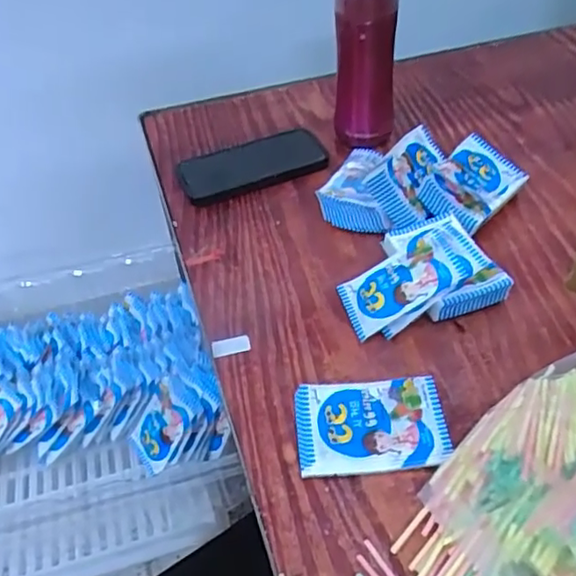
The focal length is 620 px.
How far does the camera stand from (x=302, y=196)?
2.194ft

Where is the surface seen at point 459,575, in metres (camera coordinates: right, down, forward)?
(0.104, 0.174, 0.372)

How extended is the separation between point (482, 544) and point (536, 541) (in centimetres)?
3.2

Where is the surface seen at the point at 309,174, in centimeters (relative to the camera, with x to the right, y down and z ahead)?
(2.5, -13.0, 70.1)

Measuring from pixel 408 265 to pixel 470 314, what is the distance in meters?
0.068

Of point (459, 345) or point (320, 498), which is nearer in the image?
point (320, 498)

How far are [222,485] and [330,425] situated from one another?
239mm

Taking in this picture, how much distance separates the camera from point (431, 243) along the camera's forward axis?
0.534 metres

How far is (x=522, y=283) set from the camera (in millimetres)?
553

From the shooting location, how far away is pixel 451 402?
1.553 feet

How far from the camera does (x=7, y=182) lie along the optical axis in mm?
1226

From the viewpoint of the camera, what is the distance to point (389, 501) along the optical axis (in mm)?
421

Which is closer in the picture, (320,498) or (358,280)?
(320,498)

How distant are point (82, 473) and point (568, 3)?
3.386 ft

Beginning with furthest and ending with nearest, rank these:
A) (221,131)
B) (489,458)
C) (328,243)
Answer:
(221,131) > (328,243) > (489,458)

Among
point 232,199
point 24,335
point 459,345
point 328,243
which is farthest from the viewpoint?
point 24,335

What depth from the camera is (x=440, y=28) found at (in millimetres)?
971

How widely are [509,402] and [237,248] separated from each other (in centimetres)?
30.9

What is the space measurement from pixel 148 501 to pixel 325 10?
2.762ft

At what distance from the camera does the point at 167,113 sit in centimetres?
84.1

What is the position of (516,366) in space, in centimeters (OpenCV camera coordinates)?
(18.3, 6.3, 49.4)

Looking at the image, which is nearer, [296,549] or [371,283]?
[296,549]

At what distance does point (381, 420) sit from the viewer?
18.24 inches
